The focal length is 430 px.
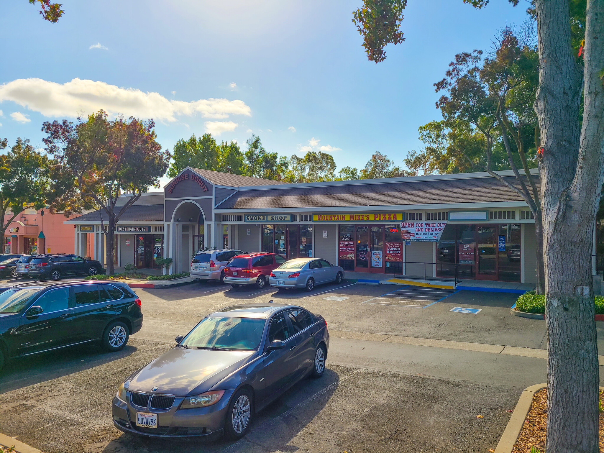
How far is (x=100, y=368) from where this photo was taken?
863 cm

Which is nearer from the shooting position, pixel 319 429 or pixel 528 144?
pixel 319 429

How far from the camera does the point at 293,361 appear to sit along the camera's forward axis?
22.6 feet

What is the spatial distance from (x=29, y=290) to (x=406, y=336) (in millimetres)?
8946

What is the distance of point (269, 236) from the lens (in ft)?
87.8

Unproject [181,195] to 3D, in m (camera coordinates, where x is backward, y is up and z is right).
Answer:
(-27.11, 1.91, -7.54)

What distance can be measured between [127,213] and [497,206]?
978 inches

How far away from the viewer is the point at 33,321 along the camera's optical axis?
8500mm

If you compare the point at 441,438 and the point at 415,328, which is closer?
the point at 441,438

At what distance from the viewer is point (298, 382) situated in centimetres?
718

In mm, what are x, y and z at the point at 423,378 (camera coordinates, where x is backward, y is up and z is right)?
(-7848, -2760, 2199)

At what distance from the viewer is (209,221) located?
26000 millimetres

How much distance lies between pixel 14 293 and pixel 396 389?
799cm

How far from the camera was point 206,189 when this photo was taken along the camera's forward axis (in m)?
26.3

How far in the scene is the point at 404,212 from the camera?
69.1 ft

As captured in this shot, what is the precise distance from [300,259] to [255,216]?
618 cm

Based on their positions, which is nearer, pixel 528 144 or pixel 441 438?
pixel 441 438

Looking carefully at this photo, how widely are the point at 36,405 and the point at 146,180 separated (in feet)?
70.0

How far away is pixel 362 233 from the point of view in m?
23.6

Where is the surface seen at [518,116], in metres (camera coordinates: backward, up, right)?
(-15.63, 3.96, 7.83)

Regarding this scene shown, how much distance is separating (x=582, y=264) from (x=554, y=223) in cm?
48

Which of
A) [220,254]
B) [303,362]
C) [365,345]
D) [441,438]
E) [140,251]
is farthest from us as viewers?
[140,251]

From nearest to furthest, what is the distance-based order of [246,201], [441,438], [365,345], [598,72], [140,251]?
[598,72]
[441,438]
[365,345]
[246,201]
[140,251]
